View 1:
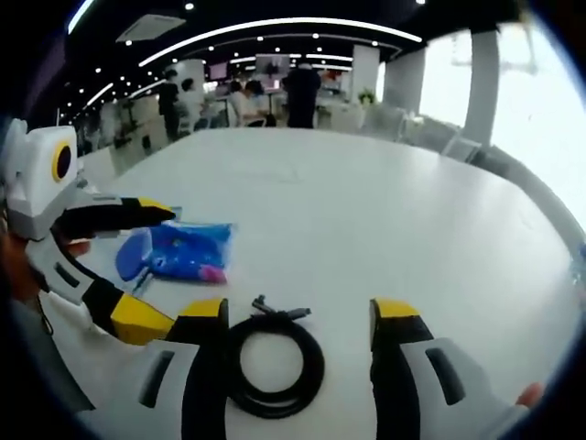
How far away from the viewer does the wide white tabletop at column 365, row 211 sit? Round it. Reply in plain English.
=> The wide white tabletop at column 365, row 211 lies at roughly 36 cm from the camera.
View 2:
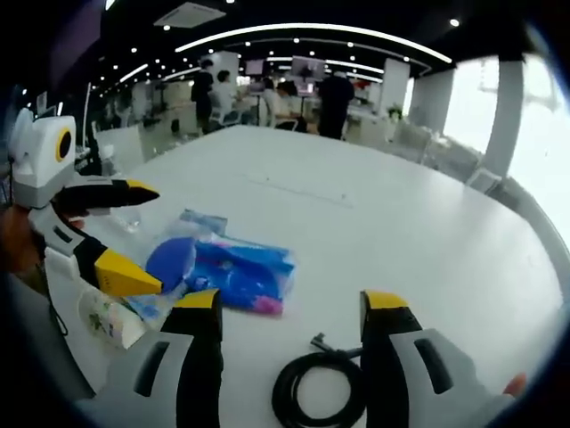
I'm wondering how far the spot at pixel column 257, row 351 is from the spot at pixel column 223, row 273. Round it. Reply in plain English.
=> The direct distance between the spot at pixel column 223, row 273 and the spot at pixel column 257, row 351 works out to 11 cm.
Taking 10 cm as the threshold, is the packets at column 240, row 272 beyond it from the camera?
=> Yep.
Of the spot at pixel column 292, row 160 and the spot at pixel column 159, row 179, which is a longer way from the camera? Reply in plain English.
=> Comparing the spot at pixel column 159, row 179 and the spot at pixel column 292, row 160, the more distant object is the spot at pixel column 292, row 160.
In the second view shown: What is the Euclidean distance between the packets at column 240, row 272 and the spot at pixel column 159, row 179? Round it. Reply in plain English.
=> The direct distance between the packets at column 240, row 272 and the spot at pixel column 159, row 179 works out to 43 cm.
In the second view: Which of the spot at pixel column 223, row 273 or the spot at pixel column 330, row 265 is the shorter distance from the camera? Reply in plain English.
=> Between the spot at pixel column 223, row 273 and the spot at pixel column 330, row 265, the lens is nearest to the spot at pixel column 223, row 273.
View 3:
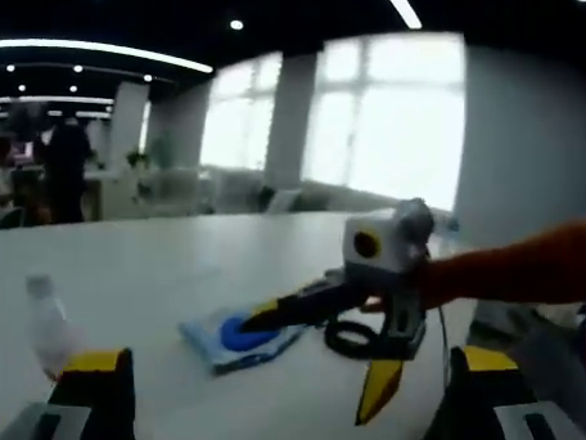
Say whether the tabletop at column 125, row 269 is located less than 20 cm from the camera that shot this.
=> Nope.
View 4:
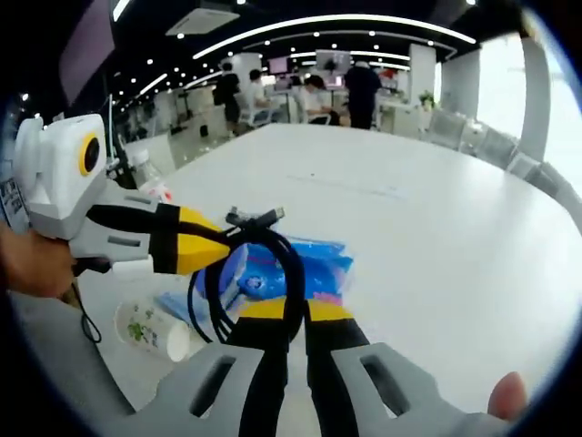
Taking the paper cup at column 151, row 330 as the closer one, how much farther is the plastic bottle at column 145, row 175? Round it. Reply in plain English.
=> The front-to-back separation from the paper cup at column 151, row 330 back to the plastic bottle at column 145, row 175 is 13 cm.
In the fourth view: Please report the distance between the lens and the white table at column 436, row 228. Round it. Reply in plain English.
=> The estimated depth of the white table at column 436, row 228 from the camera is 30 cm.
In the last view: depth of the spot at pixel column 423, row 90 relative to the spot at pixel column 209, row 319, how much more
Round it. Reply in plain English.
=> Along the depth axis, the spot at pixel column 423, row 90 lies beyond the spot at pixel column 209, row 319 by 328 cm.
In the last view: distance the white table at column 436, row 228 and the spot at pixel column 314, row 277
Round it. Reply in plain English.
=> As the crow flies, the white table at column 436, row 228 to the spot at pixel column 314, row 277 is 26 cm.
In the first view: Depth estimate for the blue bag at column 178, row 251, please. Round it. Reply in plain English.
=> From where the picture was taken, the blue bag at column 178, row 251 is about 23 cm away.
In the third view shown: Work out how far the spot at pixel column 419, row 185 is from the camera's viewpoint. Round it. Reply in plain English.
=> The camera is separated from the spot at pixel column 419, row 185 by 228 cm.
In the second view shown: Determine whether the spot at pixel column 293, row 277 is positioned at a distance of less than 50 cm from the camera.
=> Yep.
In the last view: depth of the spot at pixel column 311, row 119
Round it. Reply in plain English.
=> The distance from the camera to the spot at pixel column 311, row 119 comes out to 234 cm.
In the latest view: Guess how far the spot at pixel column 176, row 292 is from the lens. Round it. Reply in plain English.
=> Relative to the camera, the spot at pixel column 176, row 292 sits at a depth of 23 cm.
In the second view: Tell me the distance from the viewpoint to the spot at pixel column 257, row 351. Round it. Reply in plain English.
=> The distance from the camera to the spot at pixel column 257, row 351 comes out to 17 cm.
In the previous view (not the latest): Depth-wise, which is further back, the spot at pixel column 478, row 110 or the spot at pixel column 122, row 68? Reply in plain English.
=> Between the spot at pixel column 478, row 110 and the spot at pixel column 122, row 68, the object deeper in the scene is the spot at pixel column 122, row 68.
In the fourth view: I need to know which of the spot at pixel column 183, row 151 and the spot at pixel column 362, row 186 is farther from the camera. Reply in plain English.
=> Comparing the spot at pixel column 362, row 186 and the spot at pixel column 183, row 151, the more distant object is the spot at pixel column 183, row 151.
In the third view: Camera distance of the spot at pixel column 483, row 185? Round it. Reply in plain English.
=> Relative to the camera, the spot at pixel column 483, row 185 sits at a depth of 187 cm.
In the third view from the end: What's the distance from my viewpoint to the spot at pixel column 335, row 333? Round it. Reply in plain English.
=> The range from the camera to the spot at pixel column 335, row 333 is 19 cm.
